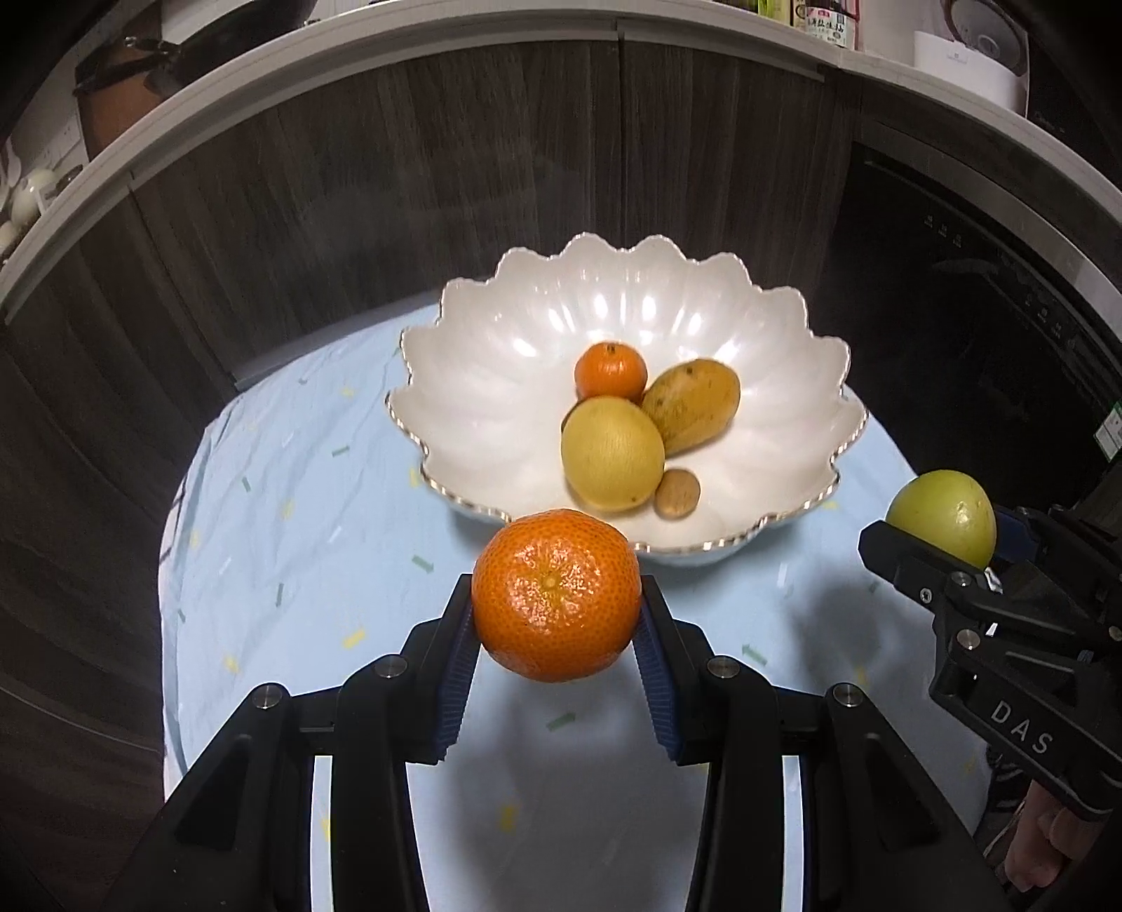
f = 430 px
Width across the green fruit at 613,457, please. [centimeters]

I'd estimate 5.2 centimeters.

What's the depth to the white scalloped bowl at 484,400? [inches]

Close to 11.3 inches.

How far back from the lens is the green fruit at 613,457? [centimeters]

It's 20.6 centimeters away.

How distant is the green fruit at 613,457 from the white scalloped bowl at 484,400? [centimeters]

Around 11.9 centimeters, point to point.

